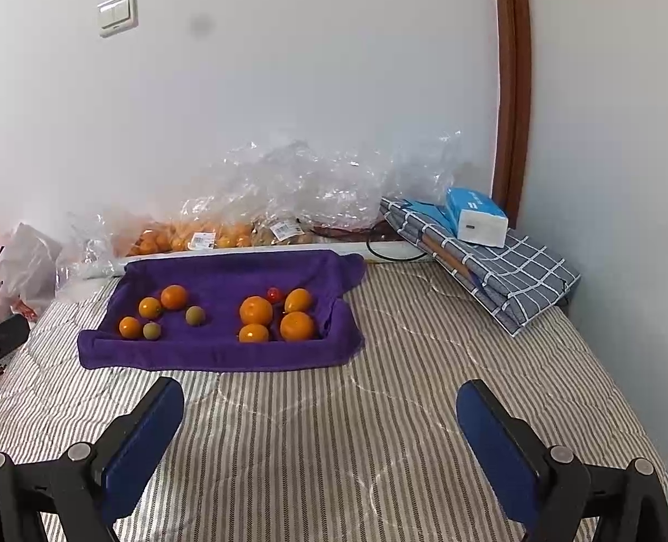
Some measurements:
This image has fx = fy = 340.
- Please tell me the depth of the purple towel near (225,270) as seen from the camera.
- 53.3 centimeters
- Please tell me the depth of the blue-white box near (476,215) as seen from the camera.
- 51.7 centimeters
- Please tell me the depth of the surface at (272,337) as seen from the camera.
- 40.5 centimeters
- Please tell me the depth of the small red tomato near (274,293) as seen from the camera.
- 46.4 centimeters
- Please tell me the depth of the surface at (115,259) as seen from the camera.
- 51.2 centimeters
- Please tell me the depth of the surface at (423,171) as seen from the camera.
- 65.1 centimeters
